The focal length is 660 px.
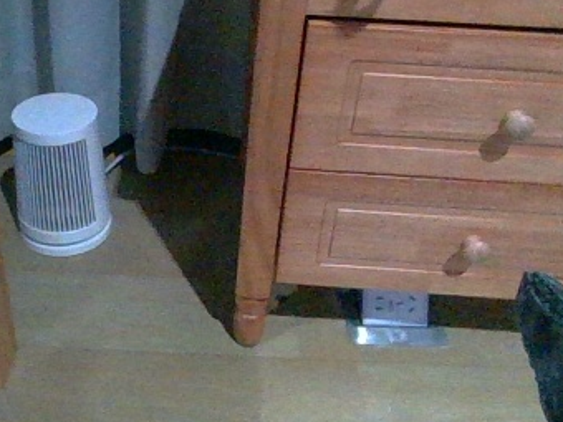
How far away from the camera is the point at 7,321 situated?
2.309 feet

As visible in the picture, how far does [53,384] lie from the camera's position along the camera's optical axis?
2.391ft

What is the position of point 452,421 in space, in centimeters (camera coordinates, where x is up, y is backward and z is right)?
(-22.2, -75.4, 17.9)

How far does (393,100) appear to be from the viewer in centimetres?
59.7

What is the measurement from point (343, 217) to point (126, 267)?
0.348 metres

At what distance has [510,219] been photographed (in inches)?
27.01

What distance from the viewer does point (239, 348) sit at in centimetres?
79.8

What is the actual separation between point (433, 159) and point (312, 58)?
6.14 inches

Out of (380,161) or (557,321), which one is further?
(380,161)

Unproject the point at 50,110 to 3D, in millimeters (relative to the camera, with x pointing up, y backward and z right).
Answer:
(135, -849, -309)

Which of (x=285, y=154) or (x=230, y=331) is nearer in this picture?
(x=285, y=154)

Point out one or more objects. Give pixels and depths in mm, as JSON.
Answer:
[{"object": "white socket plate", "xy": [394, 310], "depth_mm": 872}, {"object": "small white fan heater", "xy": [60, 172], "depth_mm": 834}, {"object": "nightstand", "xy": [494, 43], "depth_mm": 568}]

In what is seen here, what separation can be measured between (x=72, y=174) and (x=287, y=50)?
412mm

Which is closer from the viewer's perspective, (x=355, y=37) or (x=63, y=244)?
(x=355, y=37)

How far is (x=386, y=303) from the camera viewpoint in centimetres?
87.8

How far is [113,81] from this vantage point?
0.960 m

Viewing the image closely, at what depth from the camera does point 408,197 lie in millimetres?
667

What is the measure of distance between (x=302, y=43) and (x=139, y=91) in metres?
0.467
